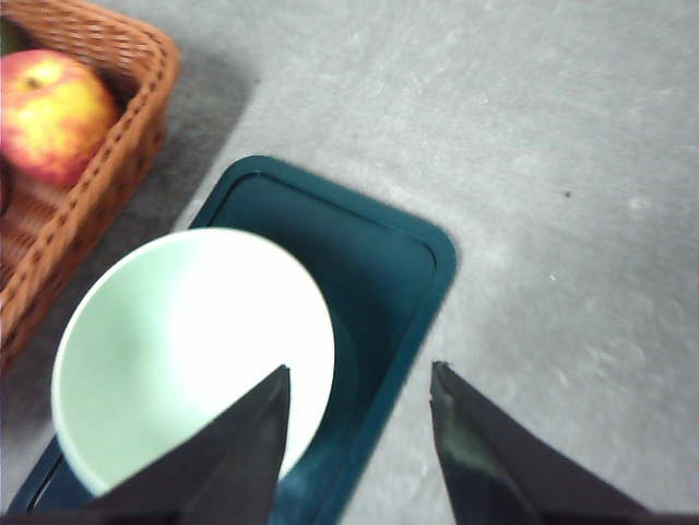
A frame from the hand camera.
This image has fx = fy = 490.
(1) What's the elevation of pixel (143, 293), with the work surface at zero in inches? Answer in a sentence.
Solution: Relative to the work surface, the height of pixel (143, 293) is 1.7in.
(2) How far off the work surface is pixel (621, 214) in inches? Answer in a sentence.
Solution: Measured up from the work surface, pixel (621, 214) is at 0.0in.
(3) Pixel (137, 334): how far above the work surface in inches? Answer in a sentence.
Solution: Measured up from the work surface, pixel (137, 334) is at 1.2in.
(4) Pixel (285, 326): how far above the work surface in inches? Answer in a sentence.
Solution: Measured up from the work surface, pixel (285, 326) is at 0.6in.
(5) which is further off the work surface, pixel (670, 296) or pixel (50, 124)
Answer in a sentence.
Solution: Of pixel (670, 296) and pixel (50, 124), pixel (50, 124) is higher.
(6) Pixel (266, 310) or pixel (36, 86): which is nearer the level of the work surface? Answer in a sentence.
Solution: The one that's lower is pixel (266, 310).
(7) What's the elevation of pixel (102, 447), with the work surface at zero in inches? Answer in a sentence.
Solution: Measured up from the work surface, pixel (102, 447) is at 1.8in.
